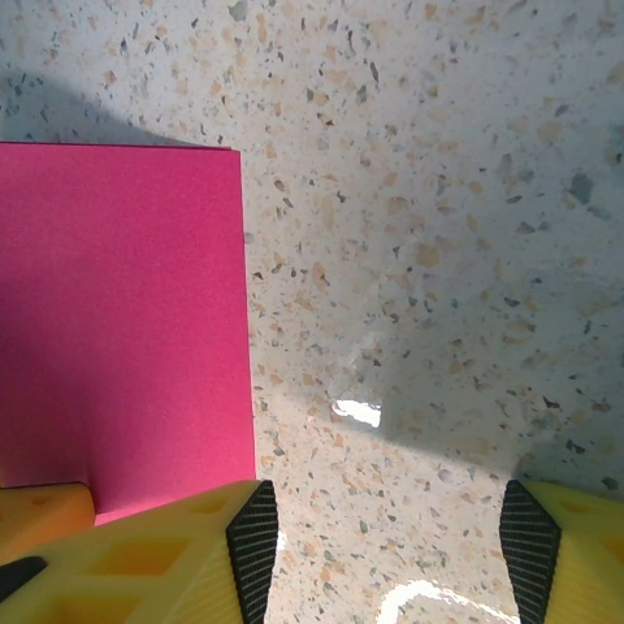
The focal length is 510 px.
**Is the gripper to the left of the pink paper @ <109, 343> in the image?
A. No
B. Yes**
A. No

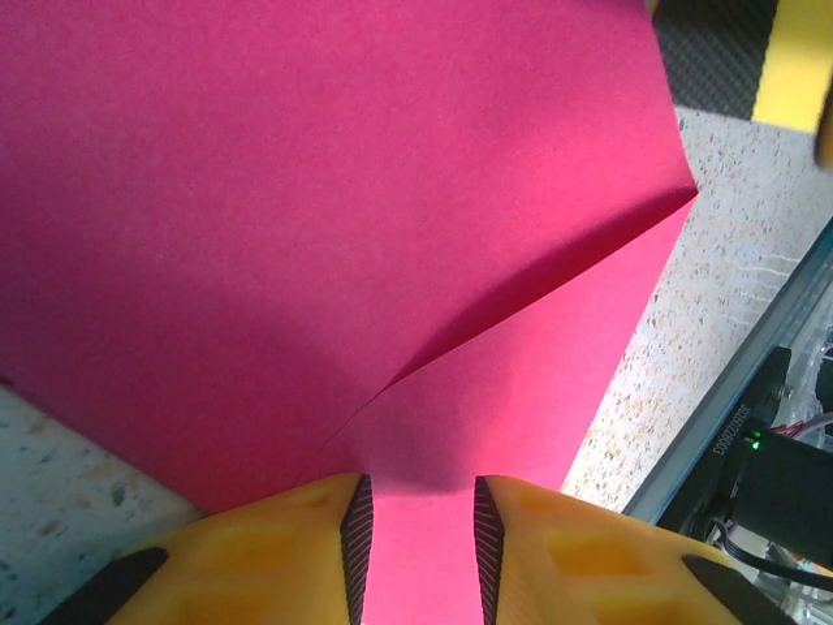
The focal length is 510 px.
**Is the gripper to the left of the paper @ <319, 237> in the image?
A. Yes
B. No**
B. No

